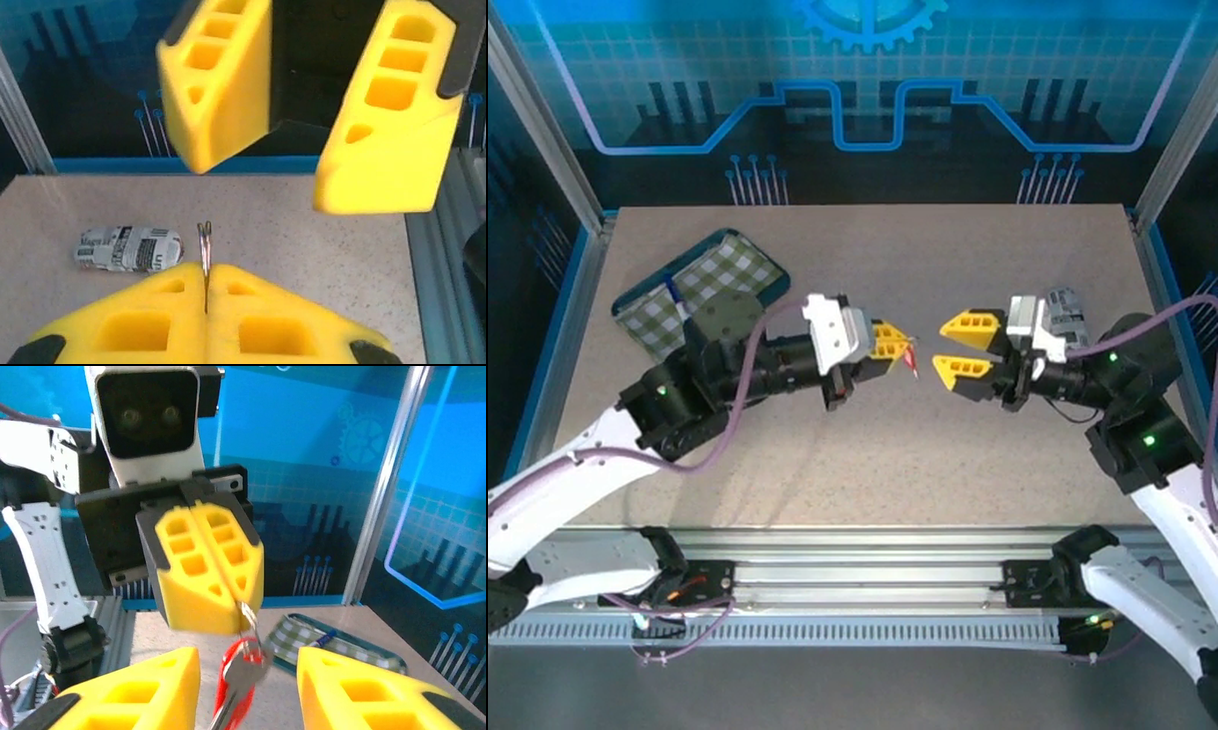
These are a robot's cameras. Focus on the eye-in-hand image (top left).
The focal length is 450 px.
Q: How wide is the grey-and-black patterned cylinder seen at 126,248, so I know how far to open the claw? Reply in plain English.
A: Close to 0.064 m.
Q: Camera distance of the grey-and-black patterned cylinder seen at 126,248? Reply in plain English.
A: Looks like 0.615 m.
